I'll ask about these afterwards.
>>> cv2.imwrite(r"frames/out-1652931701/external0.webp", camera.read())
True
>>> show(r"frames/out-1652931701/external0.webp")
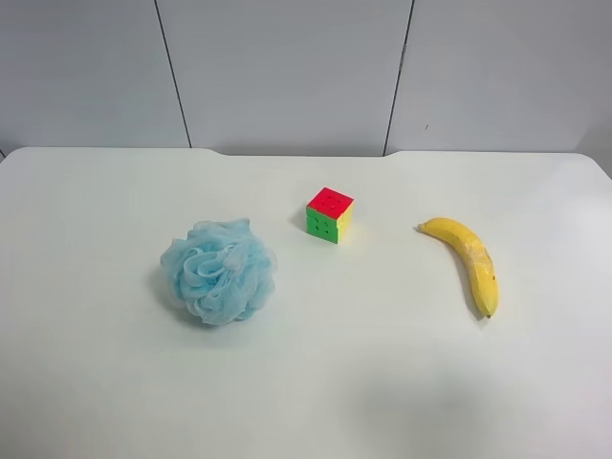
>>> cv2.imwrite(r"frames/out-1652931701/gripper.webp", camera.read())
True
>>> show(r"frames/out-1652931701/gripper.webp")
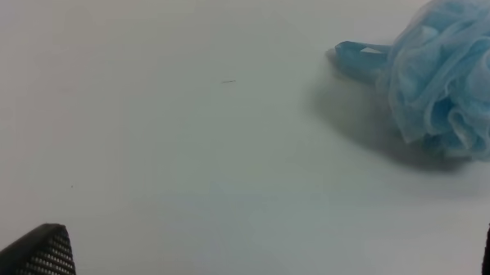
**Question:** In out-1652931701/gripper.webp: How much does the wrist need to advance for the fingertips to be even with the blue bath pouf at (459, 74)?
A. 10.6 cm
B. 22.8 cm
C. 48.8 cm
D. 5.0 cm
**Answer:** B

